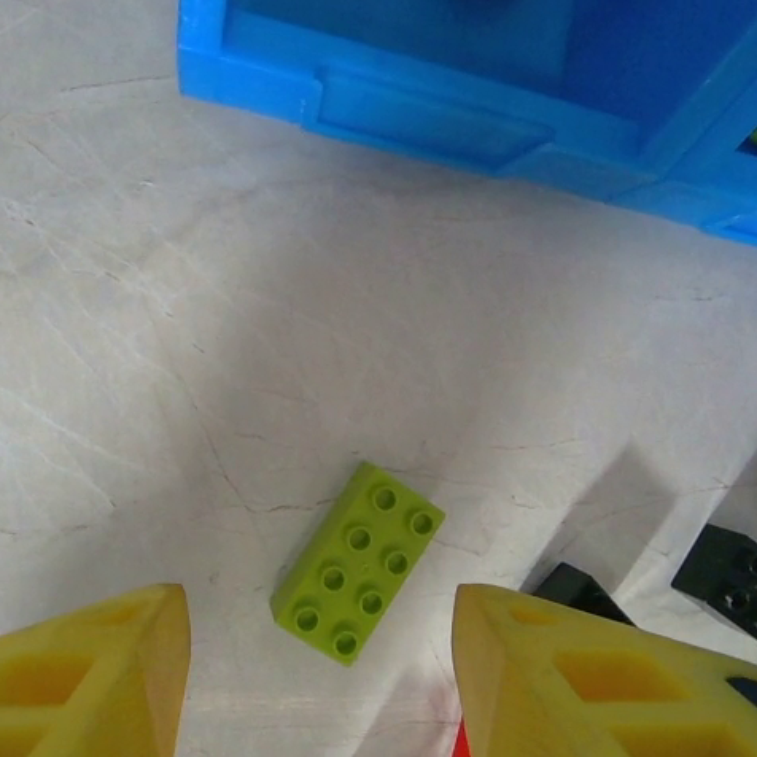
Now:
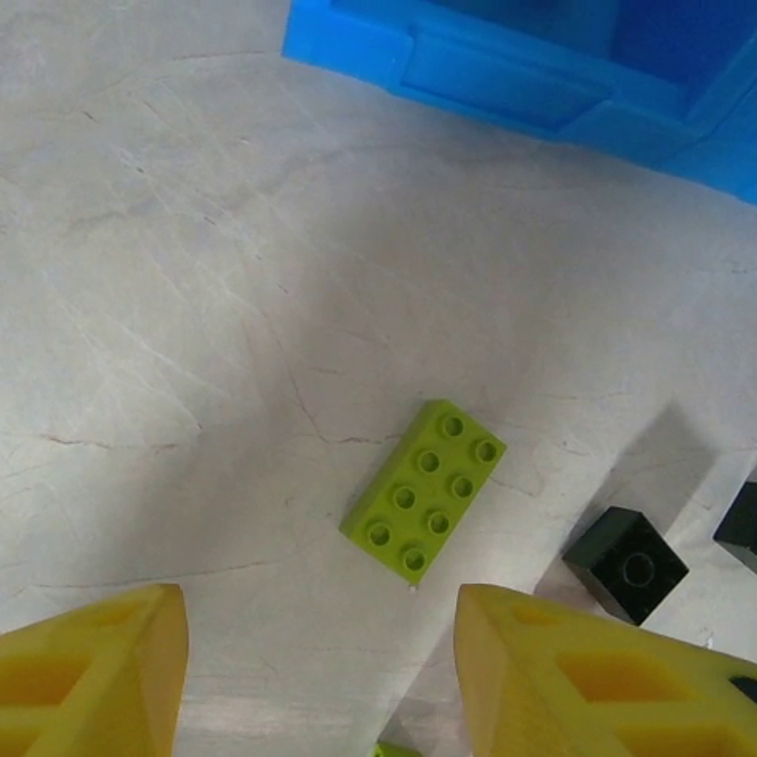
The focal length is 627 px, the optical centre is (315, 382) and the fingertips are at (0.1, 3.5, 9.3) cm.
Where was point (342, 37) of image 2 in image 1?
[241, 77]
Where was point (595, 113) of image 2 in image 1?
[537, 155]
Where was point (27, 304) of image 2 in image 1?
out of view
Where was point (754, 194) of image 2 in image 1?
[718, 228]
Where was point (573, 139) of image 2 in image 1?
[515, 176]
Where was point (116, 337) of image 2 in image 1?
[14, 413]
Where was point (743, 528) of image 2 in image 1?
[702, 577]
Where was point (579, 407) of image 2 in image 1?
[528, 457]
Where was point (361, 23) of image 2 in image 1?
[259, 64]
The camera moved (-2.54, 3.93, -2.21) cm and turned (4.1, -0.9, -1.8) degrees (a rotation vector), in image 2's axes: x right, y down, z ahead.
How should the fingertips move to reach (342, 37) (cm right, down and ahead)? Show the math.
In image 1: (241, 77)
Lens distortion: small
Without the rotation = (241, 77) rotated by (-4.1, 0.9, 1.8) degrees = (262, 129)
Parallax in y = 129 − 37 = 92 px
Pixels from centre = 129 − 382 = -253 px
Depth = (focal length × move down − pixels from centre × move ahead) / parallax = (627 × 3.93 − (-253) × (-2.21)) / 92 = (2464.11 − 559.13) / 92 = 1904.98 / 92 = 20.7 cm
Right of the camera = (x − centre x) × depth / focal length = (342 − 315) × 20.7 / 627 = 0.9 cm
Down from the camera = (y − centre y) × depth / focal length = (37 − 382) × 20.7 / 627 = -11.4 cm
Offset = (right, down, depth) − fingertips = (0.9, -11.4, 20.7) − (0.1, 3.5, 9.3) = (0.8, -14.9, 11.4) cm
Is that point where the fingertips would close? no
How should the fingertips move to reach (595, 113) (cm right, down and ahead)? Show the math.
In image 1: (537, 155)
Lens distortion: small
Without the rotation = (537, 155) rotated by (-4.1, 0.9, 1.8) degrees = (549, 210)
Parallax in y = 210 − 113 = 97 px
Pixels from centre = 210 − 382 = -172 px
Depth = (focal length × move down − pixels from centre × move ahead) / parallax = (627 × 3.93 − (-172) × (-2.21)) / 97 = (2464.11 − 380.12) / 97 = 2083.99 / 97 = 21.5 cm
Right of the camera ≈ 9.7 cm
Down from the camera ≈ -9.3 cm
Offset = (right, down, depth) − fingertips = (9.7, -9.3, 21.5) − (0.1, 3.5, 9.3) = (9.6, -12.8, 12.2) cm
Is that point where the fingertips would close? no
